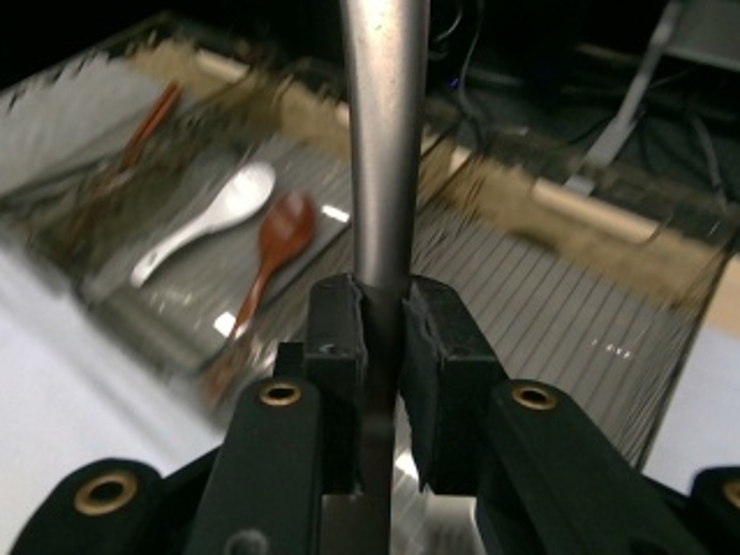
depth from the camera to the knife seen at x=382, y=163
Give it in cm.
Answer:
8.2
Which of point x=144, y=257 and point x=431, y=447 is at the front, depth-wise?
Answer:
point x=431, y=447
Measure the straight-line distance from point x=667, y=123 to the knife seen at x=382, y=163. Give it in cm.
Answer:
184.2
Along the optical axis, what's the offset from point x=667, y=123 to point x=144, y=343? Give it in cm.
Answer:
-130.6
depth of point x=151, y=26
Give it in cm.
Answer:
50.0
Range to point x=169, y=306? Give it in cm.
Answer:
34.8
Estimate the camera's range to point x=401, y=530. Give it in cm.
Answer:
26.0
